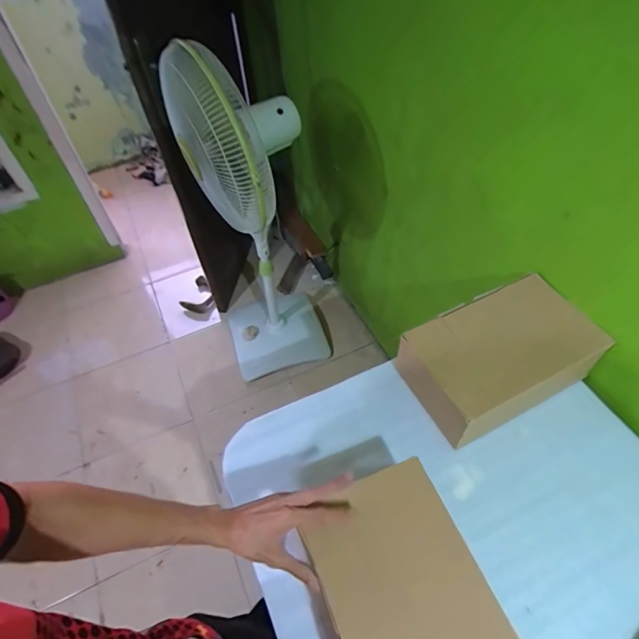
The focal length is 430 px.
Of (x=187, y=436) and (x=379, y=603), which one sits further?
(x=187, y=436)

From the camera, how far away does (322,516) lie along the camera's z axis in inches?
22.82

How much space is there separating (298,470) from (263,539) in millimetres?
199

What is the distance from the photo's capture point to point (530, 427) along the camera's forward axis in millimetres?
767

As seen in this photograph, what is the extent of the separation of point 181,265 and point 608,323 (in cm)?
231.5

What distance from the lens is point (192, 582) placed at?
4.626ft

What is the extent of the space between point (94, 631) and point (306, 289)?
6.343ft

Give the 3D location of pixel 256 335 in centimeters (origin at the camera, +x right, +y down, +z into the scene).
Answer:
(-27.8, 7.0, 190.9)

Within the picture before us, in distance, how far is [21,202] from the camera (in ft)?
6.657

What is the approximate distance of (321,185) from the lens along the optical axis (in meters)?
1.798

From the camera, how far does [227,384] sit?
182.0 cm

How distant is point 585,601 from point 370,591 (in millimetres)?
319

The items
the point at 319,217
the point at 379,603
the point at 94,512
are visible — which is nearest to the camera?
the point at 94,512

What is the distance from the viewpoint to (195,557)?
1427 mm

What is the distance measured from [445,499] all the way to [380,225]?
108.2cm

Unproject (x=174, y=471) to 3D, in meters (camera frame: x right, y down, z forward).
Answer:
(-0.546, 0.569, 1.616)

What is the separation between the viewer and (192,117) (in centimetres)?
92.7

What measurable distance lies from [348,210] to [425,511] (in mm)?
1351

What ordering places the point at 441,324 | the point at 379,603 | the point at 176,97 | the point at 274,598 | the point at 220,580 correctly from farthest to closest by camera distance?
the point at 220,580, the point at 176,97, the point at 441,324, the point at 274,598, the point at 379,603

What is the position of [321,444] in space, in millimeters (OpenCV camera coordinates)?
(3, 226, 780)

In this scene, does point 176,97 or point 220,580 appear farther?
point 220,580

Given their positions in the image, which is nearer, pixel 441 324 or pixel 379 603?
pixel 379 603

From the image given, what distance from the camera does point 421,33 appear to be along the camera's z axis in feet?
3.859
